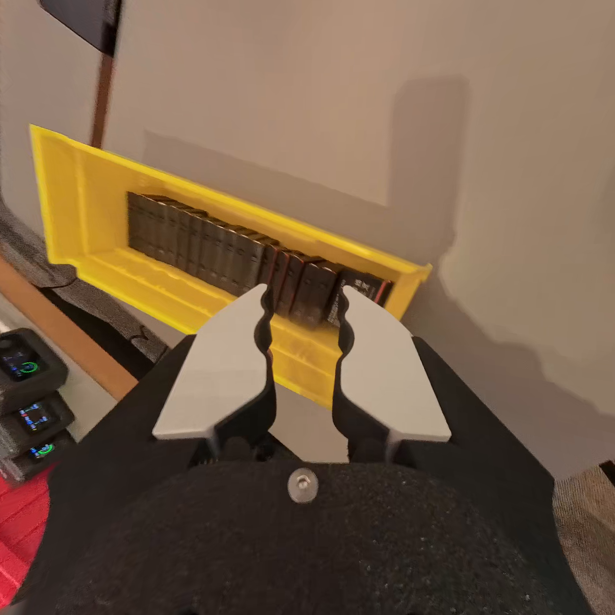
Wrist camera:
(1) Let me check the distance from the surface at <389, 583> to the surface at <345, 118>.
Solution: 25.3cm
(2) Estimate how far from the lens the surface at <303, 449> is.
Solution: 33.6cm
(3) Compared with the surface at <389, 583>, is the surface at <504, 49> closer to the camera?
Solution: no
(4) Please tell me the depth of the surface at <345, 118> as seen from the camera.
Solution: 20.4cm
(5) Estimate how far from the lens the surface at <150, 248> is.
Solution: 26.3cm
(6) distance camera the surface at <336, 574>
Solution: 3.9cm
(7) How far is the surface at <567, 383> from me, looking through this camera?
Solution: 20.6cm
